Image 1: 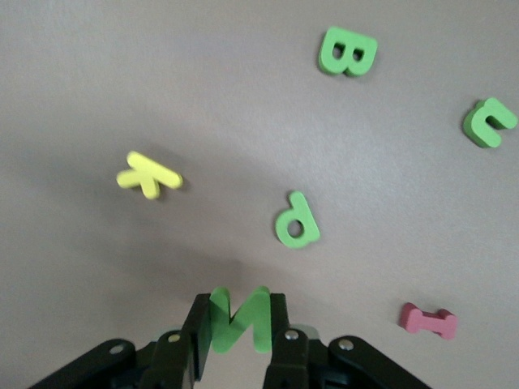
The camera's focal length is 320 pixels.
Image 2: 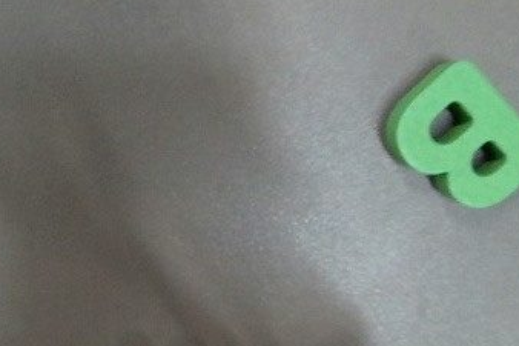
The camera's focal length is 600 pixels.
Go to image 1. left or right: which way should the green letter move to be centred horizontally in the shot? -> left
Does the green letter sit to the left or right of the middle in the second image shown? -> right
